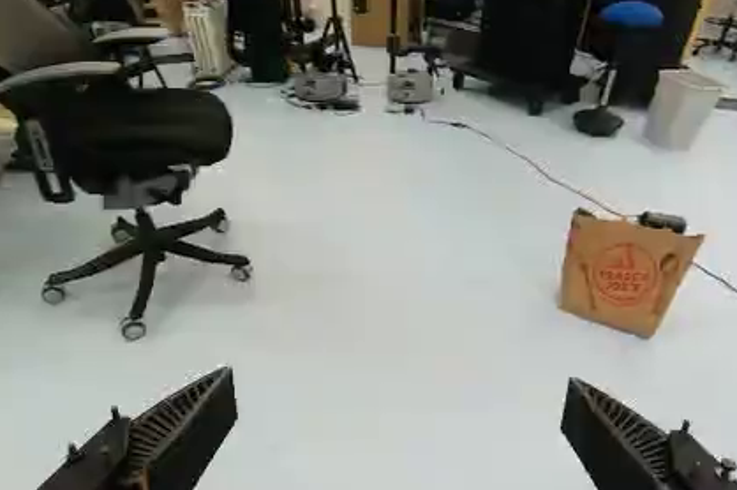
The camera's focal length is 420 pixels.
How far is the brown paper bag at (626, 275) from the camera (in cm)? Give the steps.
Actual size ≈ 33.9 cm
Edge pixels: (616, 328), (637, 225)
Size in the image = √((637 − 616)² + (328 − 225)²) = 105 px
Distance from the camera = focal length × actual size / size in the image = 420 × 33.9 / 105 = 135.6 cm
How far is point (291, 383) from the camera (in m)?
1.175
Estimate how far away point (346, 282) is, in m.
1.524
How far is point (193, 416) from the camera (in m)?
0.145
